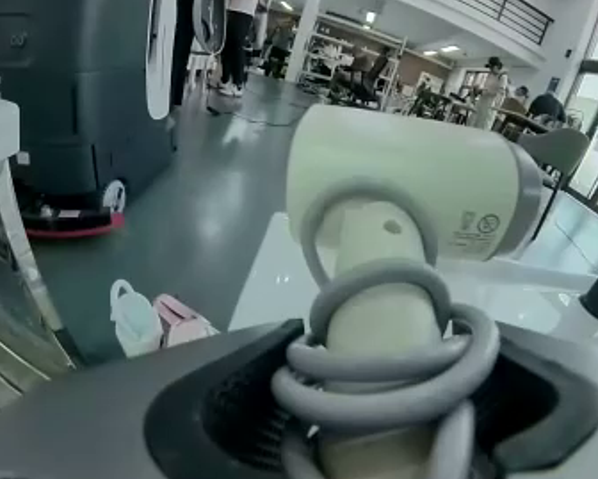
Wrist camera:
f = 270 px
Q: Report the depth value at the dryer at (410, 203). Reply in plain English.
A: Approximately 0.3 ft.
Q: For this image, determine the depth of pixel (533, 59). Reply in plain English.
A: Close to 11.1 ft.
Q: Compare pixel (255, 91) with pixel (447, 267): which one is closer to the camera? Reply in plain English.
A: Pixel (447, 267) sits closer.
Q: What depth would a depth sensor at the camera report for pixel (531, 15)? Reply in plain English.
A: Somewhere near 9.6 ft.
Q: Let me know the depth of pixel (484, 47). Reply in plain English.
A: Approximately 12.8 ft.
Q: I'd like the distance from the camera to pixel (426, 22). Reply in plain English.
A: Roughly 13.3 ft.
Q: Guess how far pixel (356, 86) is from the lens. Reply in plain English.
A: About 11.4 ft.
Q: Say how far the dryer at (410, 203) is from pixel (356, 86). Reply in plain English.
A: My estimate is 13.5 ft.
